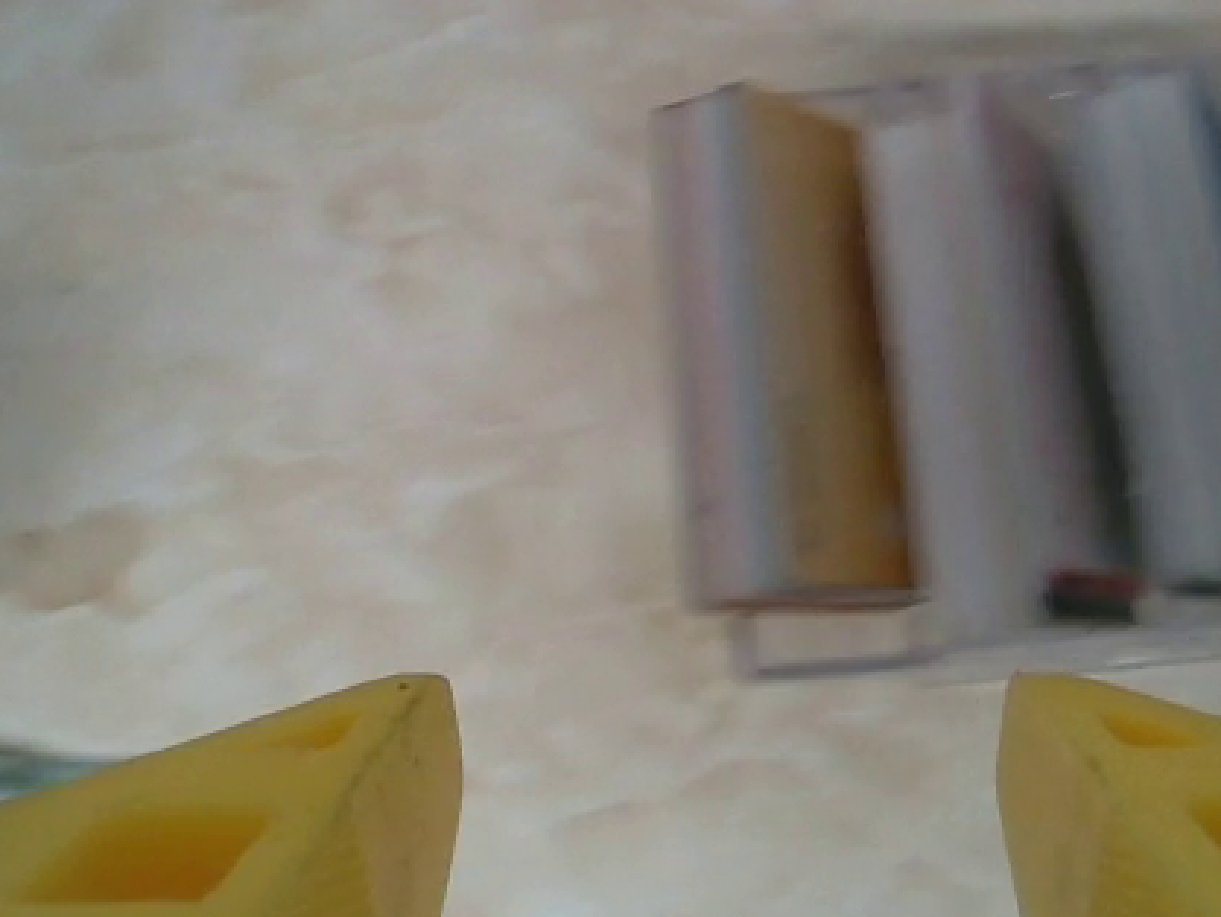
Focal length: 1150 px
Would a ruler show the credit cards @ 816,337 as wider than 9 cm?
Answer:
No.
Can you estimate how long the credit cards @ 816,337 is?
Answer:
About 8.6 cm.
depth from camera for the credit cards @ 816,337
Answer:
About 18.8 cm.
